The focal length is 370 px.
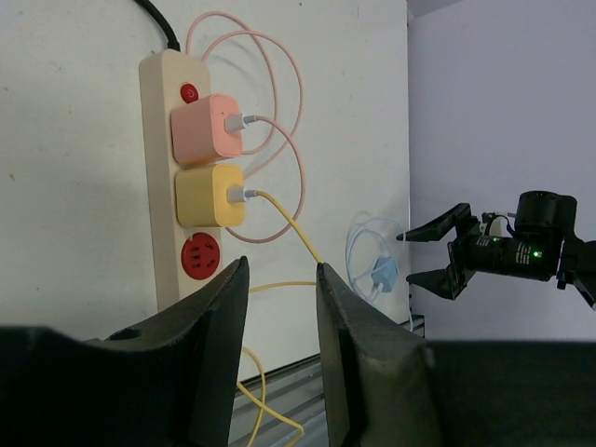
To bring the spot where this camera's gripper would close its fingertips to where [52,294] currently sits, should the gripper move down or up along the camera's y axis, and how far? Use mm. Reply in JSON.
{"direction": "down", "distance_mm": 25}

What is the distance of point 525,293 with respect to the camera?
27.62 inches

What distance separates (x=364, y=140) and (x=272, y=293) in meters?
0.326

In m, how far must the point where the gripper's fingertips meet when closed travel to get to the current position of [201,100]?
0.152

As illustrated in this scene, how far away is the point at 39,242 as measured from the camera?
220 millimetres

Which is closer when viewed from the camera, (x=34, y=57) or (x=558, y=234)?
(x=34, y=57)

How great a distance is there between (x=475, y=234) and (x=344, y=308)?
534mm

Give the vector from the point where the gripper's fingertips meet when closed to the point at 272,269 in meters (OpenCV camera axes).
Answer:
(-0.020, 0.030, 0.249)

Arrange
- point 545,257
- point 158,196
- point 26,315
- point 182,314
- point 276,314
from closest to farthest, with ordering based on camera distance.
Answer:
point 182,314, point 26,315, point 158,196, point 276,314, point 545,257

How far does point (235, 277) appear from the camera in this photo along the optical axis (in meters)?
0.121

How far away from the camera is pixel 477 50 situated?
78.2 cm

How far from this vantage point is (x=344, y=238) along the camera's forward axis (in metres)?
0.533

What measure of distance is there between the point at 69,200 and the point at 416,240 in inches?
18.78

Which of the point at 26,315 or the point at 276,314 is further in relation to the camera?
the point at 276,314

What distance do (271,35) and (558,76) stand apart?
60.4 cm

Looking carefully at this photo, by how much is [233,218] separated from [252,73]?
20.5 centimetres

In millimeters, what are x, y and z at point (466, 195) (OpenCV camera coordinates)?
(363, -66, 777)

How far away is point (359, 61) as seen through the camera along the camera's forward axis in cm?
59.5

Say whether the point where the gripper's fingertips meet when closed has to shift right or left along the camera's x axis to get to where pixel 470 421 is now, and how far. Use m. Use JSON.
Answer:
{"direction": "right", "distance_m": 0.020}

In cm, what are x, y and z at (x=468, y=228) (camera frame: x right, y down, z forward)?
(26.8, 0.4, 56.4)

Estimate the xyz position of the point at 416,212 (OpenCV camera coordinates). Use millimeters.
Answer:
(277, -30, 839)

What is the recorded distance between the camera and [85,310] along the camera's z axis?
0.788 ft

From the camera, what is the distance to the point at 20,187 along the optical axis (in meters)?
0.213

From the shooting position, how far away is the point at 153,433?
6.1cm

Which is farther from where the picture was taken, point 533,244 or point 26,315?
point 533,244

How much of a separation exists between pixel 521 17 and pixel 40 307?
0.934 metres

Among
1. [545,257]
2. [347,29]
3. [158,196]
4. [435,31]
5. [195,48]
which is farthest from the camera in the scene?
[435,31]
